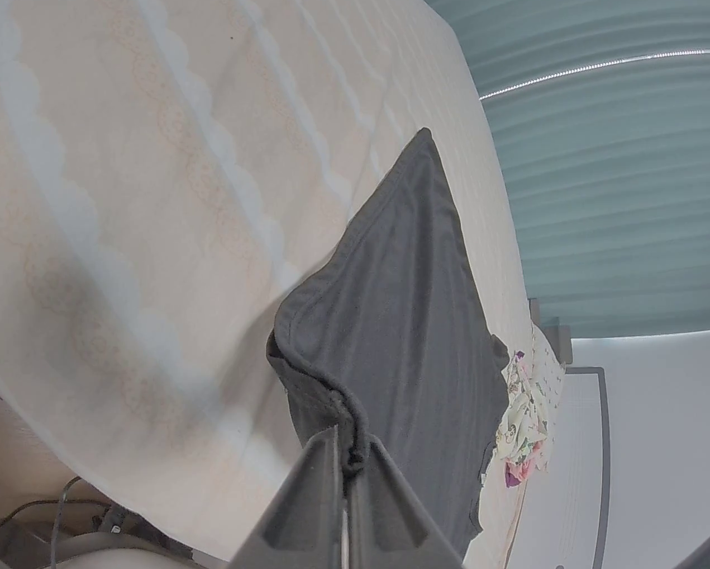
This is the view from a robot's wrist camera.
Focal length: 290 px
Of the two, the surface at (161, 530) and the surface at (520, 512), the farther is the surface at (520, 512).
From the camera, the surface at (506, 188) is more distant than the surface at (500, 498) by 31.6 inches.
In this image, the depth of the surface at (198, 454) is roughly 4.3 inches.
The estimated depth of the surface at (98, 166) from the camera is 3.2 inches.
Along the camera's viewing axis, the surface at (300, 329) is 6.2 inches out.
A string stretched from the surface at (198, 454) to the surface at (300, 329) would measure 3.2 inches.
